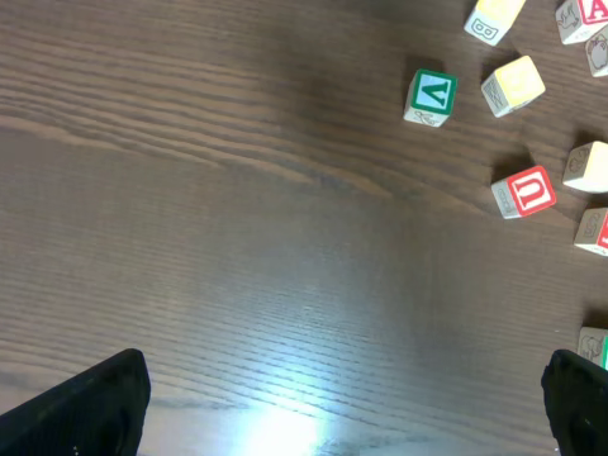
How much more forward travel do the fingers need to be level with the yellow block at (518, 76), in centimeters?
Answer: 24.7 centimeters
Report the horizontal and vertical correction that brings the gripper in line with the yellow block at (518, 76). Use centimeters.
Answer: 12.9 centimeters to the right, 4.1 centimeters up
